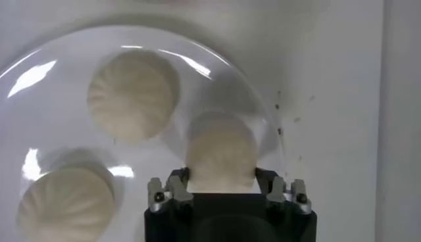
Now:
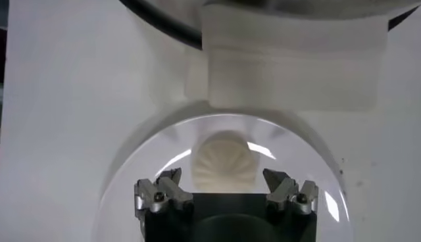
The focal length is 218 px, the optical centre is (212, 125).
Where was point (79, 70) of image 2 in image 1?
out of view
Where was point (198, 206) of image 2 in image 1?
on the gripper
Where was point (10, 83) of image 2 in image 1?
out of view
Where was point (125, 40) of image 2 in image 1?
out of view
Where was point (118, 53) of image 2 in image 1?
out of view
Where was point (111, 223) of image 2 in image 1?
out of view
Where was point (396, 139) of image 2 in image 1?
[336, 70]
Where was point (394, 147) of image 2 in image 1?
[334, 80]
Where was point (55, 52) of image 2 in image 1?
out of view
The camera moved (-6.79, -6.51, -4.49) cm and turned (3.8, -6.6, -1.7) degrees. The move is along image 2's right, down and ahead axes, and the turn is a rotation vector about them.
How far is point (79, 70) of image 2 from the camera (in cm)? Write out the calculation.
In image 1: out of view, so can't triangulate
Depth ≈ 27.9 cm
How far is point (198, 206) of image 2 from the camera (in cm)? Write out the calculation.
In image 1: it moves with the camera, so can't triangulate
Depth ≈ 15.2 cm
